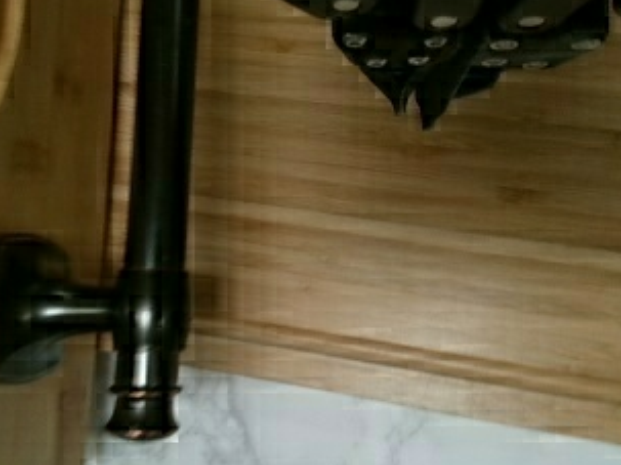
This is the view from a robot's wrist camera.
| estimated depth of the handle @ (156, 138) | 0.230 m |
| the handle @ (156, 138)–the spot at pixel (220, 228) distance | 0.076 m |
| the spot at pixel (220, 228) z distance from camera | 0.297 m |
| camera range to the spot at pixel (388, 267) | 0.283 m |
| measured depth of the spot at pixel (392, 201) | 0.287 m |
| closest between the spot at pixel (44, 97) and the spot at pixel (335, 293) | the spot at pixel (44, 97) |
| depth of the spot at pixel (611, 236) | 0.272 m |
